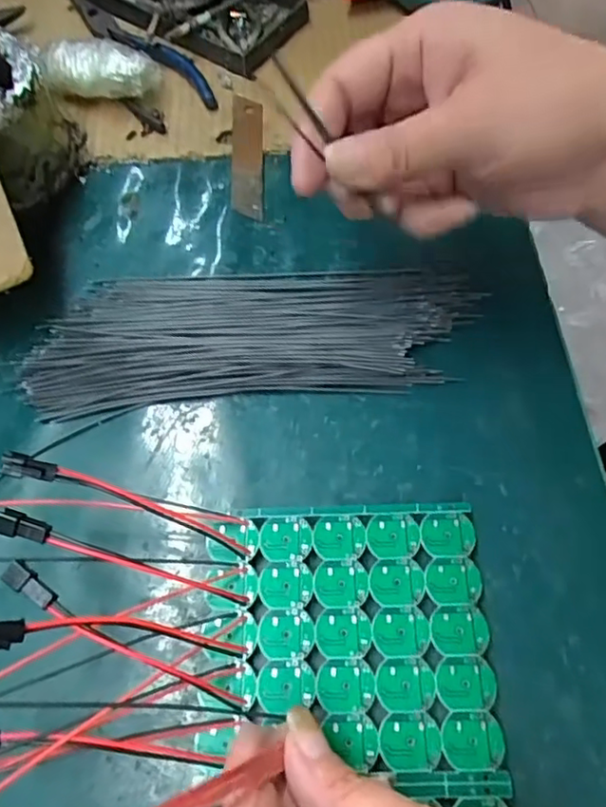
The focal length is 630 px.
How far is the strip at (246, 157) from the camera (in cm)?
37.0
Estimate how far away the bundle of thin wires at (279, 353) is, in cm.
31.2
